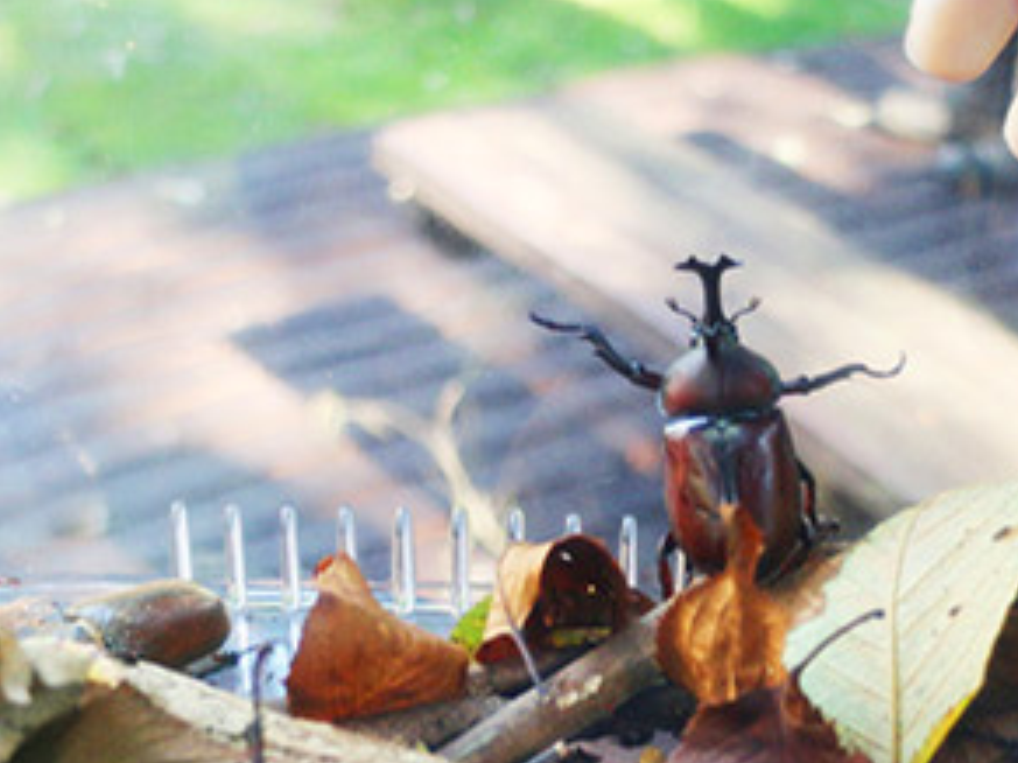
(1) Do you think the brown beetle near [725, 432] or the point at [369, 155] is closer to the camera?
Solution: The brown beetle near [725, 432].
(2) Do you think the point at [383, 78] or the green leaf near [921, 617] is closer to the camera?
Solution: The green leaf near [921, 617].
(3) Do you think the point at [736, 1] or the point at [365, 477] is closer to the camera?
Solution: The point at [736, 1].
